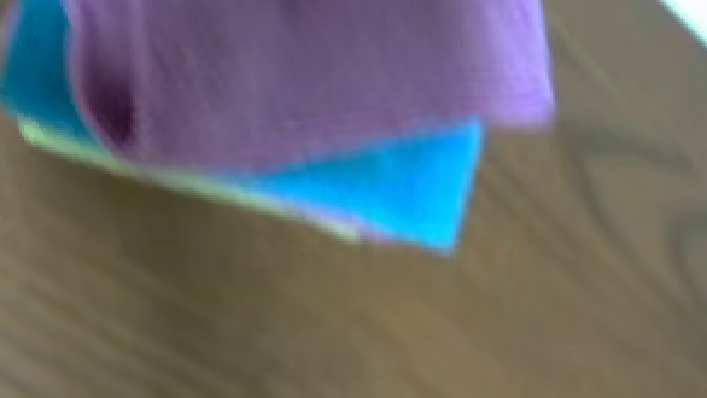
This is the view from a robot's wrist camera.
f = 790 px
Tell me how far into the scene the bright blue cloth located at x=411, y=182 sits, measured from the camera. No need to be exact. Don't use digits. Twenty-six centimetres
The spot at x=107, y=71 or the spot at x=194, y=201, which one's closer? The spot at x=107, y=71
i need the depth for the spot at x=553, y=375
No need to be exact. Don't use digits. Forty-one centimetres
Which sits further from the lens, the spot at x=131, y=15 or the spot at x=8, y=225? The spot at x=8, y=225
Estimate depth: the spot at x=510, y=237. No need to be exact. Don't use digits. Forty centimetres
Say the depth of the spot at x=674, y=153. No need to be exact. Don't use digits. Forty-six centimetres
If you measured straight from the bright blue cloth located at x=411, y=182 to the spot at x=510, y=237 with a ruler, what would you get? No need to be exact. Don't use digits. Fifteen centimetres
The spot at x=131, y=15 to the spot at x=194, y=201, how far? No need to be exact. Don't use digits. Twelve centimetres
